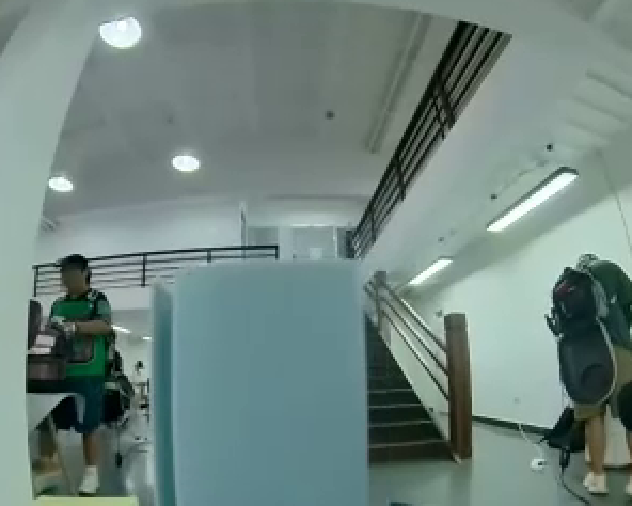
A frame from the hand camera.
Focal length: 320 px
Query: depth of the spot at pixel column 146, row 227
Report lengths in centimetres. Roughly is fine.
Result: 710
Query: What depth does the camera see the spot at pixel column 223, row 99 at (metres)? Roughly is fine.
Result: 5.84
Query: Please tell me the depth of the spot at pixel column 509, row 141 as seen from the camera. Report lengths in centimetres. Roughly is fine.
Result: 257
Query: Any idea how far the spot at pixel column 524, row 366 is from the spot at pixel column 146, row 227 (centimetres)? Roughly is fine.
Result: 763
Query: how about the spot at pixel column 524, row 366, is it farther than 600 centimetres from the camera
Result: nope
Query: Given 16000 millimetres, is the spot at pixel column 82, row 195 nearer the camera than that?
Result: yep
